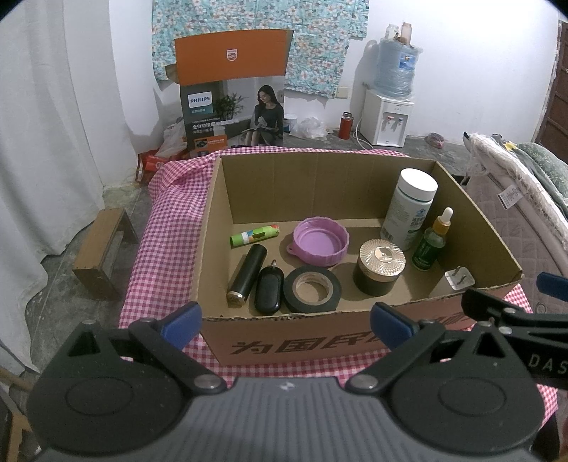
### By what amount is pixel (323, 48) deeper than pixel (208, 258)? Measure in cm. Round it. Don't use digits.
One hundred seventeen centimetres

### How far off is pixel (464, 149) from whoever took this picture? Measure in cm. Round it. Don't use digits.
One hundred eighty-seven centimetres

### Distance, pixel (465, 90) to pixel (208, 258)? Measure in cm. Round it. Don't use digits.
Two hundred forty-two centimetres

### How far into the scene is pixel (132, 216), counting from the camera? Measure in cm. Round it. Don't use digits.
One hundred eleven centimetres

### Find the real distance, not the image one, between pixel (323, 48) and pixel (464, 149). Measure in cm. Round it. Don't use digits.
One hundred fifty centimetres

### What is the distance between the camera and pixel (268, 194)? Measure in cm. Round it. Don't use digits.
Thirty-six centimetres

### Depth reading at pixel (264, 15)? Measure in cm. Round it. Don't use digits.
One hundred nineteen centimetres

